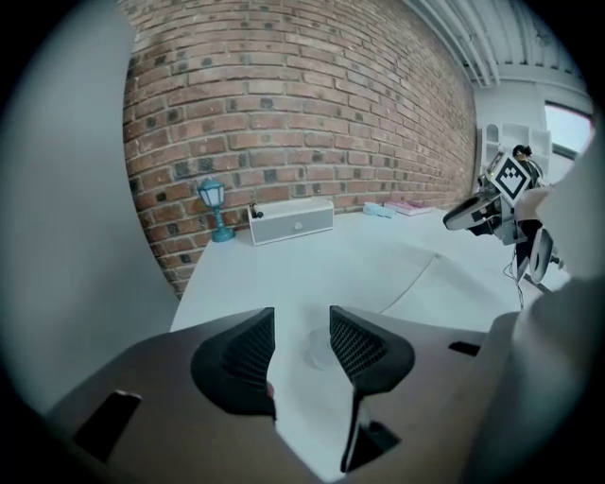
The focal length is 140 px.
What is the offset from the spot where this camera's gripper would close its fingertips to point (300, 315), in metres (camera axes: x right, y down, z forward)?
(-0.008, 0.052, 0.075)

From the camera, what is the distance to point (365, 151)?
0.519 m

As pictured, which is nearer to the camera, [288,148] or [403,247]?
[403,247]

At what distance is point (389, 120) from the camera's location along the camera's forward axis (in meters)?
0.488

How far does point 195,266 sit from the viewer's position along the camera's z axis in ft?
1.528

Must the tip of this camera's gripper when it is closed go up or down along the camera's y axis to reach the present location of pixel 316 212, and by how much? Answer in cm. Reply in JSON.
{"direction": "up", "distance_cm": 13.1}

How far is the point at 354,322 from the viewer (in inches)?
2.68

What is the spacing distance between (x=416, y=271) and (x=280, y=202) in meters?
0.437

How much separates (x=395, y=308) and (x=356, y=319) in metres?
0.165

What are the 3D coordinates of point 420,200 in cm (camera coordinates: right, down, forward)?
(82.9, -26.8, 79.5)

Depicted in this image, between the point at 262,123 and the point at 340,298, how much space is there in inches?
20.07

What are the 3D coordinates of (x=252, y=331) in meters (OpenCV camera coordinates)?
(-0.026, 0.050, 0.068)

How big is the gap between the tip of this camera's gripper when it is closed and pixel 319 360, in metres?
0.084

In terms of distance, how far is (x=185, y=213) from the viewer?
15.26 inches

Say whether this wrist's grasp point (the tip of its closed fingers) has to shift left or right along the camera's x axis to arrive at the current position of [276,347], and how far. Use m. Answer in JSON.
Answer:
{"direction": "left", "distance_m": 0.036}

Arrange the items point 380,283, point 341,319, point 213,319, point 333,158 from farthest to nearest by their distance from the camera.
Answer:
point 333,158 → point 380,283 → point 213,319 → point 341,319

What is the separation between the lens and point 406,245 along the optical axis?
1.093 ft

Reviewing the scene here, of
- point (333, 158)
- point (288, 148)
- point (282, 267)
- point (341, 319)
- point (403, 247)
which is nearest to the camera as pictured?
point (341, 319)

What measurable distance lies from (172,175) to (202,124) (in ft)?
0.586

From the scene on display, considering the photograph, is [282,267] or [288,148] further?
[288,148]

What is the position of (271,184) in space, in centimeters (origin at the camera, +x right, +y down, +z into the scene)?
(-9.5, -18.5, 45.7)

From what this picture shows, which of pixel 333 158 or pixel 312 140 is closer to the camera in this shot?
pixel 312 140

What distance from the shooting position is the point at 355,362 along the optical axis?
64 millimetres

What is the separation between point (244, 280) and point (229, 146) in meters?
0.390

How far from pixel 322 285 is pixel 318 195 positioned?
1.277 feet

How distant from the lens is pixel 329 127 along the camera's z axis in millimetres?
432

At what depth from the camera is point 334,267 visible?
10.93 inches
